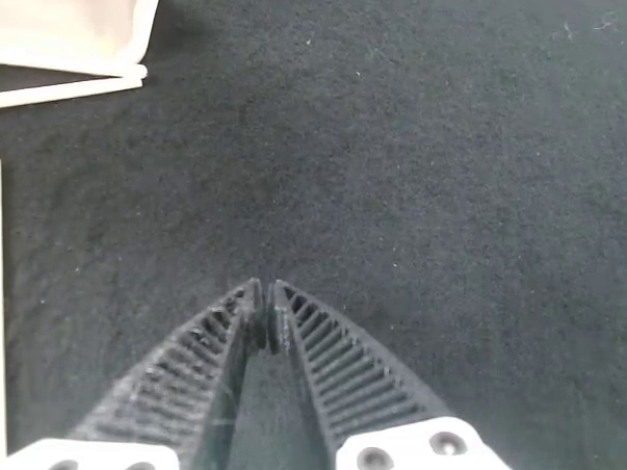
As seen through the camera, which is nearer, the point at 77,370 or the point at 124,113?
the point at 77,370

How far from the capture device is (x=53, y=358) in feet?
0.51

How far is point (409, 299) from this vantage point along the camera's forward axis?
181mm

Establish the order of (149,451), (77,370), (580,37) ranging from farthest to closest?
(580,37) > (77,370) > (149,451)

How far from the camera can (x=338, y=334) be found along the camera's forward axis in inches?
4.48

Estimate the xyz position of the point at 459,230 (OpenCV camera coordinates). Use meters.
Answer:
(0.060, -0.002, 0.197)

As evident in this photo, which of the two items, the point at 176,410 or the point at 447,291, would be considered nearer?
the point at 176,410

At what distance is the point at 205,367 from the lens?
0.10 m

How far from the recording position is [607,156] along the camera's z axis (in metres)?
0.22

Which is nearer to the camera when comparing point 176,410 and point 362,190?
point 176,410

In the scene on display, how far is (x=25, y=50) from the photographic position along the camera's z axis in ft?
0.67

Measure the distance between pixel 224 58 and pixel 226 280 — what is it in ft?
0.36

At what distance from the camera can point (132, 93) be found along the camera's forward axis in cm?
20.5

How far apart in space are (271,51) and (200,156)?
0.07 metres

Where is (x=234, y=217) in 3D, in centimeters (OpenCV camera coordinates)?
(-3.1, -0.7, 18.6)

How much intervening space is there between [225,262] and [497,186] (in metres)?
0.12

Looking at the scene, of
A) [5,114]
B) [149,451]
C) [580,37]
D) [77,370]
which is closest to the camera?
[149,451]

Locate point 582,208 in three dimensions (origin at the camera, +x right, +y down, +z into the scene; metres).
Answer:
(0.116, -0.011, 0.208)

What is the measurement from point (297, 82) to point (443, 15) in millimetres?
93

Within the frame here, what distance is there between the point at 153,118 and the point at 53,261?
0.07 m

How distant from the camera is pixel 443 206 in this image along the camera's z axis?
0.20 m

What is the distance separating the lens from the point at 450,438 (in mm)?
82

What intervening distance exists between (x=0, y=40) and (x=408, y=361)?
0.22 metres
